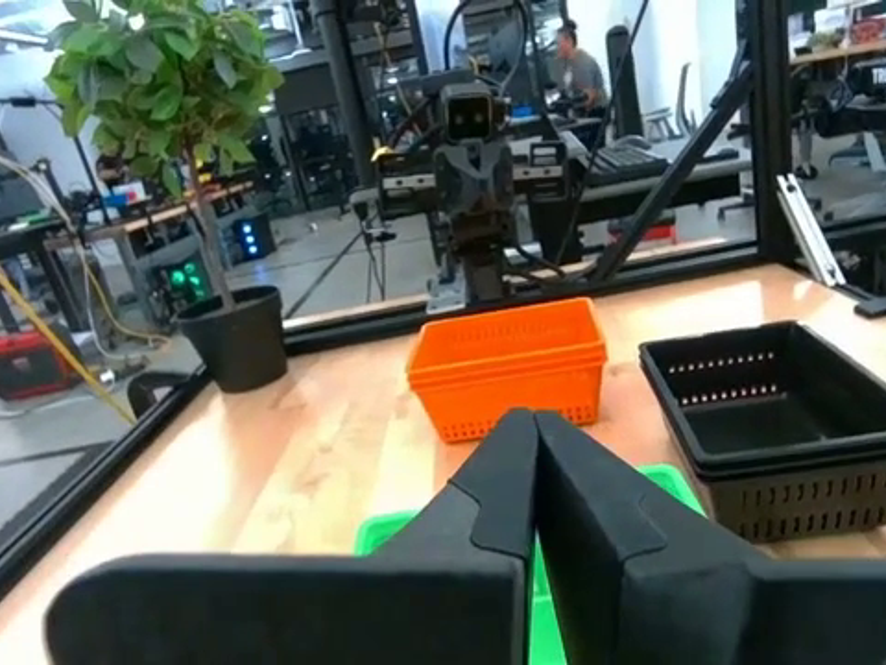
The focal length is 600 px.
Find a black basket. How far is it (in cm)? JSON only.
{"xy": [754, 427], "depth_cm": 40.9}
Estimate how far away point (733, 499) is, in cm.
30.1
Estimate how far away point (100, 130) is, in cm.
59.1
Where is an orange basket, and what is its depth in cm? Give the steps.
Position in the image: (499, 361)
Edge pixels: (411, 385), (606, 357)
Span in pixels = √((606 − 411)² + (385 − 357)²) = 197 px
Real span ≈ 14.9 cm
Depth = focal length × real span / span in pixels = 600 × 14.9 / 197 = 45.4 cm
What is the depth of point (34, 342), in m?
3.628
